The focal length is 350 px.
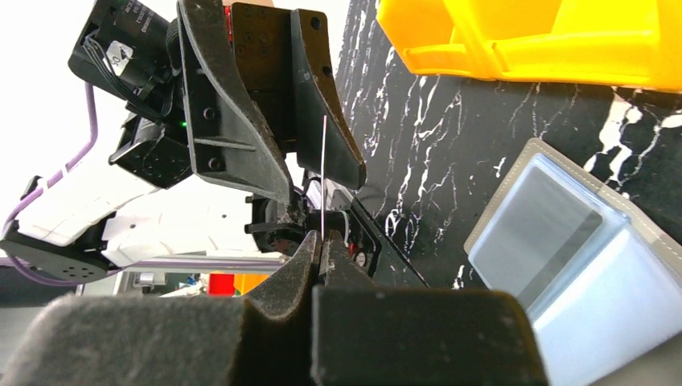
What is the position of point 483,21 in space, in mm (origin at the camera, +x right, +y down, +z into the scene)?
(87, -108, 213)

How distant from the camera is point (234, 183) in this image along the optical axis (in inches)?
7.62

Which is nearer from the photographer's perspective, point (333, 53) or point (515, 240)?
point (515, 240)

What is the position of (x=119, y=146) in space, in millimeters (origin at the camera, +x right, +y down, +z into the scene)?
(-207, -46, 322)

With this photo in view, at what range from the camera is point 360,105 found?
55.0 cm

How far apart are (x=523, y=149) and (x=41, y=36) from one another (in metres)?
0.767

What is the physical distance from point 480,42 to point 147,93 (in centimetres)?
24.4

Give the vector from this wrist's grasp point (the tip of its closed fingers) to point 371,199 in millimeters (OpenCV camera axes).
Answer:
(49, -13, 327)

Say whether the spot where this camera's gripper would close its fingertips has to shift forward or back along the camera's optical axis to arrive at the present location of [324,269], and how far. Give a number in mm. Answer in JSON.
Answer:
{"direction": "back", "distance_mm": 53}

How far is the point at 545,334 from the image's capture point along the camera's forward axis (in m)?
0.199

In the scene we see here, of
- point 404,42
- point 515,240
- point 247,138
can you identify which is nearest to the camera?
point 247,138

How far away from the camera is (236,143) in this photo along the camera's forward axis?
192 mm

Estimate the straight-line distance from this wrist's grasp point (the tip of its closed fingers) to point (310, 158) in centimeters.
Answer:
8.6

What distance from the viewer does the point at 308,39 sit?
21.5 cm

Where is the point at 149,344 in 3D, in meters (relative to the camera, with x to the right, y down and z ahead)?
(-0.017, 0.013, 0.030)

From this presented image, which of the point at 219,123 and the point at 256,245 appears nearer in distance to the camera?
the point at 219,123

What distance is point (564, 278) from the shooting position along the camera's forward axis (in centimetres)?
19.4

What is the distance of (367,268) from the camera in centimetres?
45.3

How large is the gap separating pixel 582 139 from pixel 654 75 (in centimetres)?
6.7

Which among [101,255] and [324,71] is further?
[101,255]

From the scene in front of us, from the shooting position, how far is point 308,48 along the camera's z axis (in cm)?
21.4

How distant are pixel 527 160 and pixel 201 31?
213 mm

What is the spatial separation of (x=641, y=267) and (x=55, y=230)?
0.508 meters

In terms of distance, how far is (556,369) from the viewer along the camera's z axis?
0.185m

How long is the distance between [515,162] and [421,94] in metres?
0.167

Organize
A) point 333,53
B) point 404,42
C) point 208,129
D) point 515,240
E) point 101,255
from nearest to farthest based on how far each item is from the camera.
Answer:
point 208,129
point 515,240
point 404,42
point 101,255
point 333,53

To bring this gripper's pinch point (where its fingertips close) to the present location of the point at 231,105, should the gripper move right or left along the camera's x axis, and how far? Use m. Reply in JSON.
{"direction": "left", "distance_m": 0.049}
